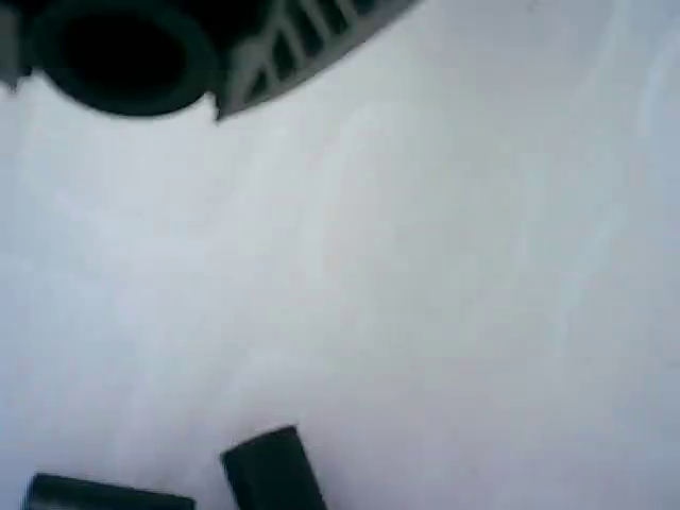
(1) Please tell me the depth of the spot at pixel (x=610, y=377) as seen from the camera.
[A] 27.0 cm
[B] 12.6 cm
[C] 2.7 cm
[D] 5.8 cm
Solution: A
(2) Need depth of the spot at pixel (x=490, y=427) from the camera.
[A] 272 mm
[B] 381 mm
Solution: A
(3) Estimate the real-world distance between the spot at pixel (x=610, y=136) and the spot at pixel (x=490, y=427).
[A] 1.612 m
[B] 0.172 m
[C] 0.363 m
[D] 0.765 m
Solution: B
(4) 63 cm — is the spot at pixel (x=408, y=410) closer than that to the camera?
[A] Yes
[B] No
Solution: A
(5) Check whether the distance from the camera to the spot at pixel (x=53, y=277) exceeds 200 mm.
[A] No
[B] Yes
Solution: B
